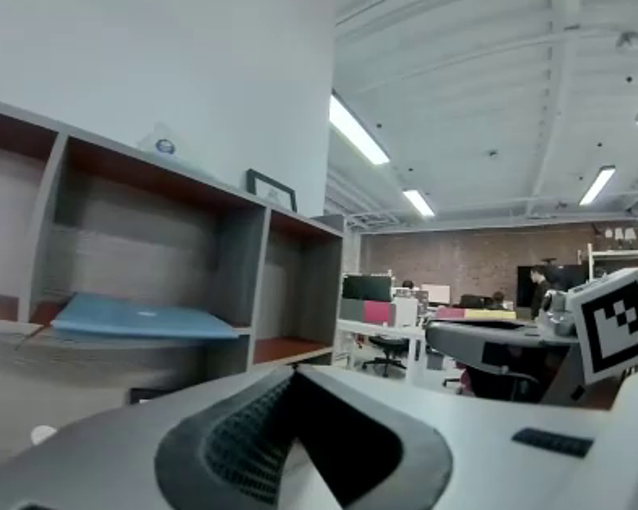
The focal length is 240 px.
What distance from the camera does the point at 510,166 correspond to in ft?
9.21

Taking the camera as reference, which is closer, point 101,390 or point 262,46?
point 101,390

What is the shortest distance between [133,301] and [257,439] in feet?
1.25

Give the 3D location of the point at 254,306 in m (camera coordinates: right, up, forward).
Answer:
(-0.104, -0.084, 0.384)

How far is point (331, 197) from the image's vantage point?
435.5 centimetres

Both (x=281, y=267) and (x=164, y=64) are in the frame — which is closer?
(x=164, y=64)

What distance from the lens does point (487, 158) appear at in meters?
2.74

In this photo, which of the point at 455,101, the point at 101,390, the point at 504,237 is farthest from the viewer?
the point at 504,237

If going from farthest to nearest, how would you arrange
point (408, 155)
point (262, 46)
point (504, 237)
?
point (504, 237)
point (408, 155)
point (262, 46)

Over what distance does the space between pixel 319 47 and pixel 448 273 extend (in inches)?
188.57

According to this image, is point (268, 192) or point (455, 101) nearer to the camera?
point (268, 192)

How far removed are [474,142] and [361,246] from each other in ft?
11.08

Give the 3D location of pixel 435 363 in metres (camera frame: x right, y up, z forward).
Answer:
(1.762, -1.611, 3.415)

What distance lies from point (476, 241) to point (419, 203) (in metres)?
1.78

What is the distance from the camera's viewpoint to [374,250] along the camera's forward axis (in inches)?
217.36

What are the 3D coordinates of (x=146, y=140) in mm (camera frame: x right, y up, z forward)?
(-223, 150, 255)

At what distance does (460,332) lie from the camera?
0.20 meters

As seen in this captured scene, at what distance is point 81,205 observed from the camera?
0.27 metres

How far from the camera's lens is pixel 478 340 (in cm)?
18.8

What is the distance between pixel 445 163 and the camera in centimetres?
303.1

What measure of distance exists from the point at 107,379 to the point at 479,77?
8.979ft

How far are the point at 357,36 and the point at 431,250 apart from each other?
4.27 meters

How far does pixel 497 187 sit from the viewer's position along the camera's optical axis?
341.3 centimetres
